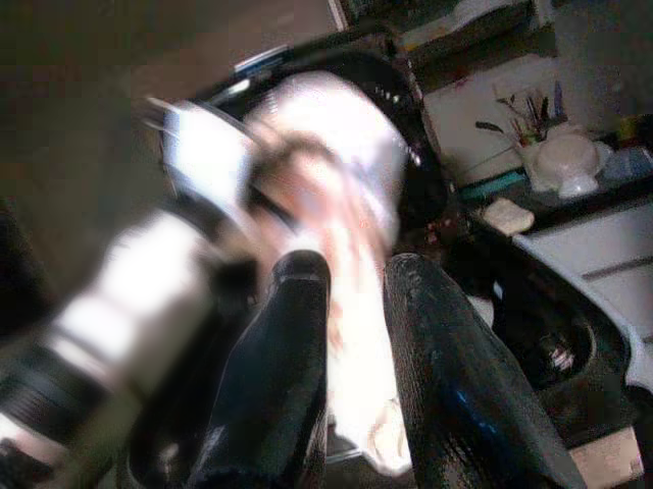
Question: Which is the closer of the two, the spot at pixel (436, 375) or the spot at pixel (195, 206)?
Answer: The spot at pixel (436, 375).

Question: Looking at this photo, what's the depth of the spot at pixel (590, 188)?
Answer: Around 46.9 inches.

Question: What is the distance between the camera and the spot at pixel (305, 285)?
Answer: Around 3.2 inches.

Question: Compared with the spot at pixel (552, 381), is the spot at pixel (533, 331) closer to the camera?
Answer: Nope.

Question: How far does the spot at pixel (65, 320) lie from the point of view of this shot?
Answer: Around 9.7 inches.

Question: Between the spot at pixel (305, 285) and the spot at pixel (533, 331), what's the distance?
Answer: Around 19.5 inches.

